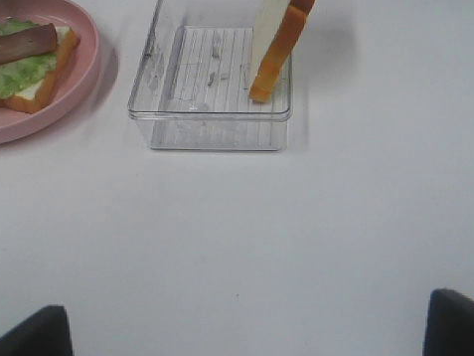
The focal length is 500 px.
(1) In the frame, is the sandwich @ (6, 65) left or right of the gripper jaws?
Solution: left
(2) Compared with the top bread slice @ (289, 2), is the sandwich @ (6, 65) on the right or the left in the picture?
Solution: left
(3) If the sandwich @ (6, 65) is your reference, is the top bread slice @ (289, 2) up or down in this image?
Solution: up
